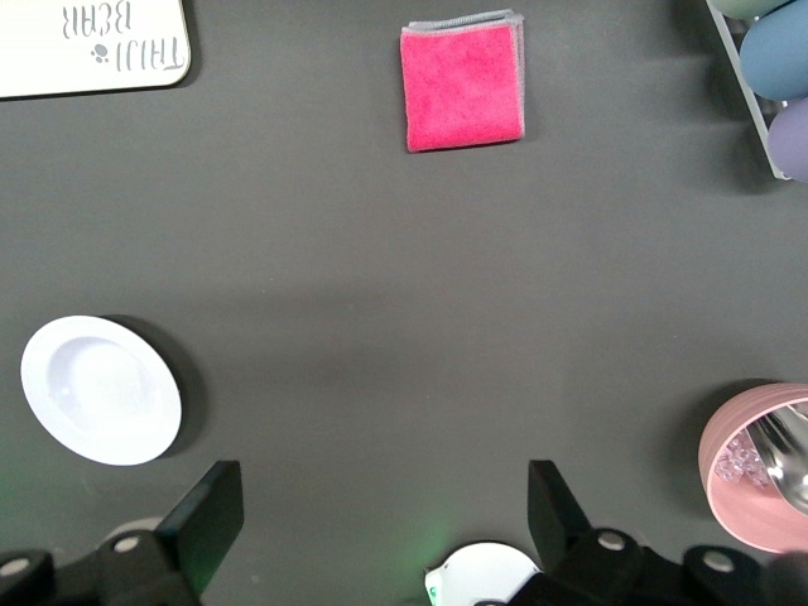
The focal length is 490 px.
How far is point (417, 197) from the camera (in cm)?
54.1
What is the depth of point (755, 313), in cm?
53.7
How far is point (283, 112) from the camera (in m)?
0.529
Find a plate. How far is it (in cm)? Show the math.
Position in the image: (99, 388)
Endpoints: (40, 329), (162, 451)
Span in the image = sqrt((162 - 40)^2 + (451 - 329)^2) = 173 px
Physical span ≈ 22.0 cm
Depth = focal length * physical span / span in the image = 490 * 22.0 / 173 = 62.3 cm
